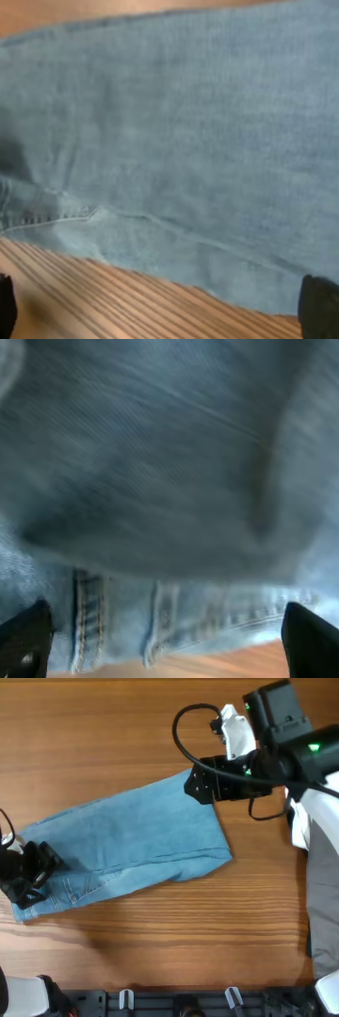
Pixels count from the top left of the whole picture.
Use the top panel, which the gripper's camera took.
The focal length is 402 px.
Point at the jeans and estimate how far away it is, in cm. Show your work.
Location: (173, 137)
Opposite edges: (151, 13), (186, 284)
Size in pixels = √((186 − 151)² + (284 − 13)²) = 273 px
True size ≈ 23.6 cm
Distance = focal length × true size / size in pixels = 402 × 23.6 / 273 = 34.8 cm
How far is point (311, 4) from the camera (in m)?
0.290
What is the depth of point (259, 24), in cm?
30.7
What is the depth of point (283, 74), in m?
0.299
